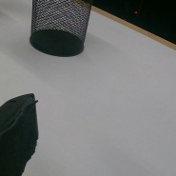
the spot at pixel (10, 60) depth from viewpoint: 10.6 inches
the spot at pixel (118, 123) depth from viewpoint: 8.4 inches
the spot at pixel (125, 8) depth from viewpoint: 70.1 inches
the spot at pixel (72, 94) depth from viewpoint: 9.3 inches
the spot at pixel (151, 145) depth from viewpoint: 7.8 inches
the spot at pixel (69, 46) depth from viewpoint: 11.7 inches
